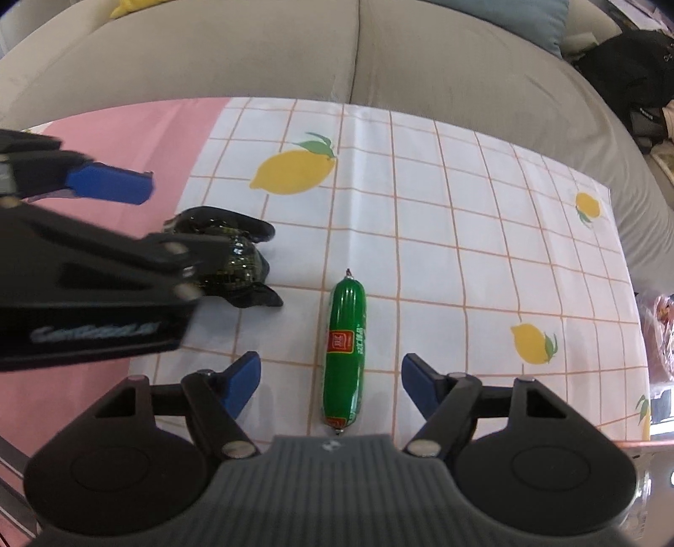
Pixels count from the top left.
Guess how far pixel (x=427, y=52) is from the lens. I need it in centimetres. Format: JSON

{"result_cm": 36.6}

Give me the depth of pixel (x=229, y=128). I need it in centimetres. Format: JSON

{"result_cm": 25.8}

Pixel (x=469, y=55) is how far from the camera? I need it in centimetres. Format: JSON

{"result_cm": 37.7}

